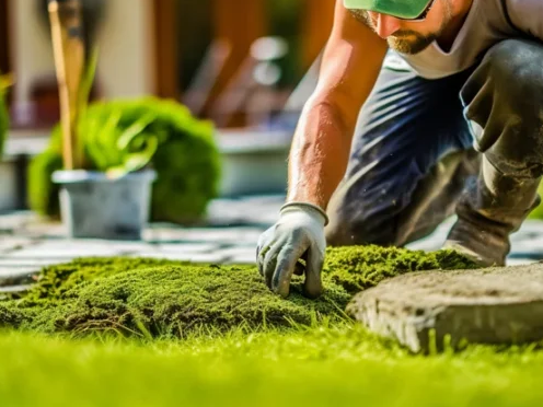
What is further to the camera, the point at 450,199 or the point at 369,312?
the point at 450,199

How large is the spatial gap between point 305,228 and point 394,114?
46.6 inches

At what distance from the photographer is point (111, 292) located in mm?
2698

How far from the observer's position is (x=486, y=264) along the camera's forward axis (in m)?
3.26

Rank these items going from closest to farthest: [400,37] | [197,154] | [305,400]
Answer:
[305,400] → [400,37] → [197,154]

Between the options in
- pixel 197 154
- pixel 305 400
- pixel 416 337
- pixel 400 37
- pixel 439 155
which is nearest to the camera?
pixel 305 400

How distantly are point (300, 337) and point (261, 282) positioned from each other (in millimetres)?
437

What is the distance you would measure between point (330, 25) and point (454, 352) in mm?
10231

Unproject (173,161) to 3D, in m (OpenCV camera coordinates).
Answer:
(-0.57, -0.25, 6.02)

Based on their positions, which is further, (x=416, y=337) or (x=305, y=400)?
(x=416, y=337)

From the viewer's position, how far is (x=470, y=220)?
11.5 feet

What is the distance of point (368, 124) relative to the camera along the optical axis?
12.0ft

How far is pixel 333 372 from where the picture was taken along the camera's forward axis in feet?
5.83

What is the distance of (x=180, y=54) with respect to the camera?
12.4m

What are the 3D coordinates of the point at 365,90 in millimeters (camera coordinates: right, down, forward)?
(262, -318, 2871)

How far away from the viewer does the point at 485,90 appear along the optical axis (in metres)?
2.85

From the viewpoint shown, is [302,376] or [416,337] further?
[416,337]

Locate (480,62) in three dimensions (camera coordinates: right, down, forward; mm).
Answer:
(596, -402, 2920)

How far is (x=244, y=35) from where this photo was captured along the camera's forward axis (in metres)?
12.1

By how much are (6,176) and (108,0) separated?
16.1 ft

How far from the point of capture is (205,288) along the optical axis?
2.64 metres

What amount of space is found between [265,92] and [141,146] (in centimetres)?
607

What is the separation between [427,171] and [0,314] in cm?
165
